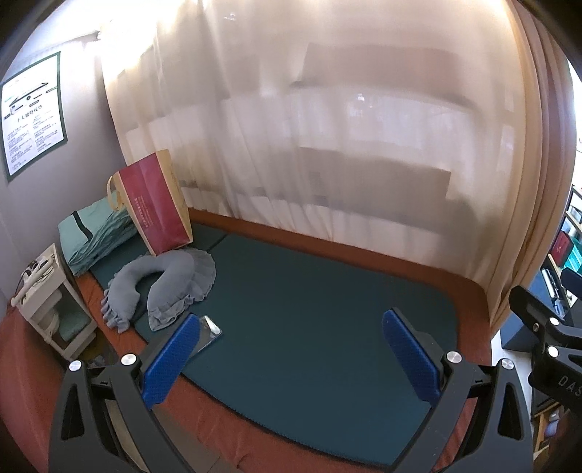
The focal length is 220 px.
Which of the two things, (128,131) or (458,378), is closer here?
(458,378)

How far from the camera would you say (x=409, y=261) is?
0.644 m

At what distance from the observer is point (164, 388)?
0.224ft

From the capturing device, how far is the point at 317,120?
51.4 centimetres

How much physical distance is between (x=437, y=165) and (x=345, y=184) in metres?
0.264

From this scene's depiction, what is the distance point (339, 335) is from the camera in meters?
0.467

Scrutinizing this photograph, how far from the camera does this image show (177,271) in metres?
0.587

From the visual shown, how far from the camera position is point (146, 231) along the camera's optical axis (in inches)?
24.87

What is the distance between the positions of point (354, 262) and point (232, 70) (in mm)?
703

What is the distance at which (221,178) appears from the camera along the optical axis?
81.3cm

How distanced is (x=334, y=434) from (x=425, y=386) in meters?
0.366

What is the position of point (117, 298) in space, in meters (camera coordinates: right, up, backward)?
(-0.528, -0.154, -0.517)

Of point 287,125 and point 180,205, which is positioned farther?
point 180,205

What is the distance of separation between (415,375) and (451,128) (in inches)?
21.50

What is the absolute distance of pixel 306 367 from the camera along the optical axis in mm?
414

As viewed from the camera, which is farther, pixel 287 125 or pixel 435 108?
pixel 287 125

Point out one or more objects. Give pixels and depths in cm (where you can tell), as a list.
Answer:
- dark green mat (309,320): 50.7 cm
- flat shiny phone-like slab (208,333): 48.1 cm
- grey frilled neck pillow (164,284): 55.4 cm
- red paper bag (156,207): 61.9 cm
- white bedside stand (55,302)

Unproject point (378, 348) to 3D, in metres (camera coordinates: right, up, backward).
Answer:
(0.192, -0.220, -0.429)
